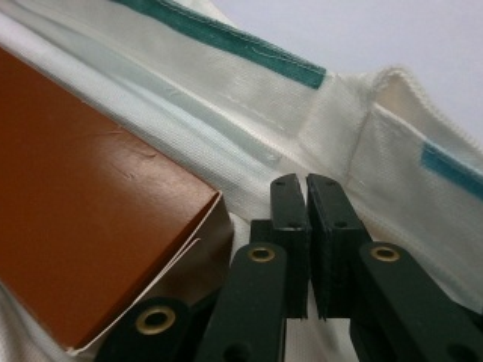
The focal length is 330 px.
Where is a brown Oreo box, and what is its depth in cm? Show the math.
Position in the image: (94, 225)
Endpoints: (1, 281), (109, 119)
Apparent size = √((109 - 1)² + (281 - 119)²) = 195 px
Real size ≈ 4.8 cm
Depth = focal length × real size / apparent size = 330 × 4.8 / 195 = 8.1 cm
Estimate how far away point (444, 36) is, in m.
0.220
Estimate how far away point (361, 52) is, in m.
0.210
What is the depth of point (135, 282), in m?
0.071
